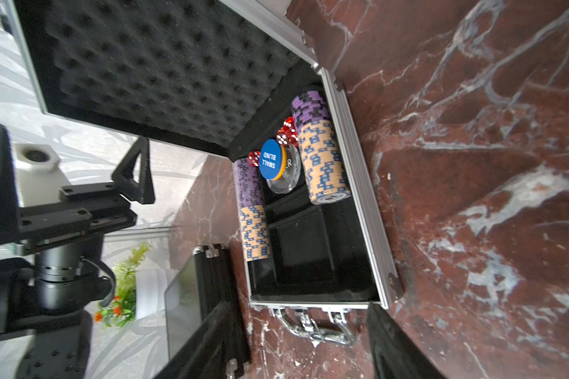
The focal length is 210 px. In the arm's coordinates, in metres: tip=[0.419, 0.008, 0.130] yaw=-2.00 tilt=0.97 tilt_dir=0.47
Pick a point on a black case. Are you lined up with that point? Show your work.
Black case: at (203, 279)
Going straight down, the gripper lands at: (409, 266)
Offset right in the picture: about -0.316 m
Offset up in the picture: about -0.071 m
Picture right, in the arm's axes = (cos(yaw), sin(yaw)) = (cos(-2.00), sin(-2.00)) = (-0.416, -0.909)
Picture up, in the arm's axes = (-sin(yaw), cos(yaw)) = (0.909, -0.416)
Move = offset right * picture right + offset up * picture up = -0.316 * (-0.416, -0.909) + (-0.071) * (0.909, -0.416) = (0.067, 0.317) m
Target = tip + move = (0.419, 0.008) + (0.067, 0.317) = (0.486, 0.325) m
Distance to move = sqrt(0.067^2 + 0.317^2) = 0.324 m
Lined up (within 0.02 m)? 0.324 >= 0.02, so no
